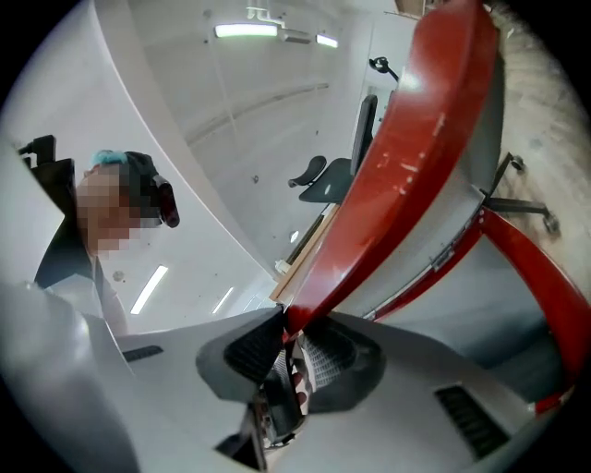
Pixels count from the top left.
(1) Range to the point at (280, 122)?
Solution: 3.191 metres
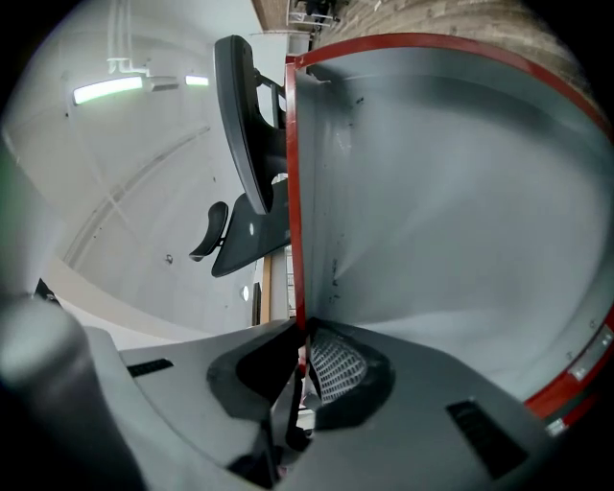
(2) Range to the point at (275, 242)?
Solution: 0.463 metres
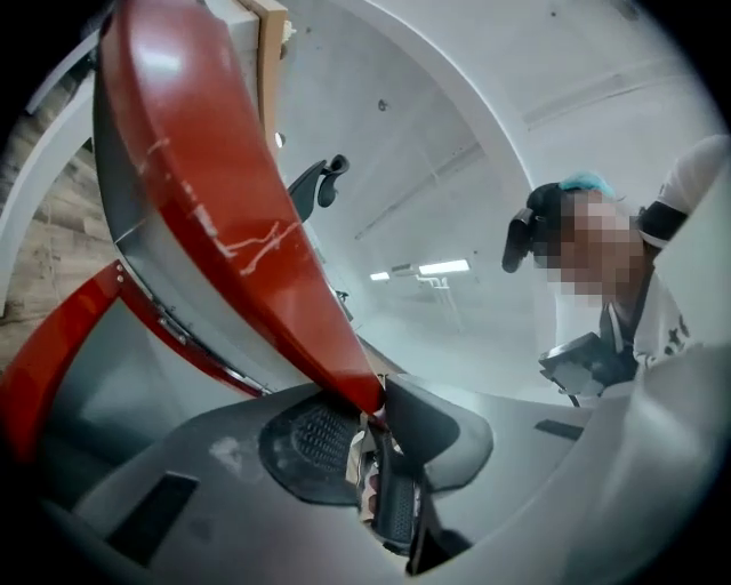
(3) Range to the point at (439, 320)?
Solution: 4.112 metres
